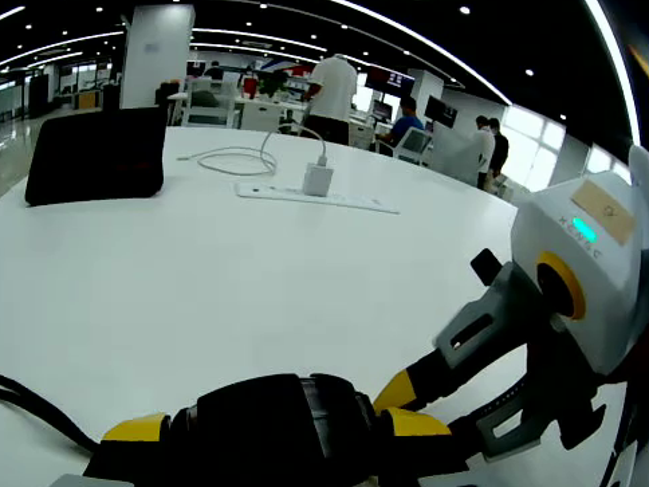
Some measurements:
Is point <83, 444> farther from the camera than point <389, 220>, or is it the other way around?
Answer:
point <389, 220>
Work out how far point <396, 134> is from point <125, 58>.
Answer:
roughly 482.4 cm
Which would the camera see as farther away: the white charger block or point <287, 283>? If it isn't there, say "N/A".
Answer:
the white charger block
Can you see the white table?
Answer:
yes
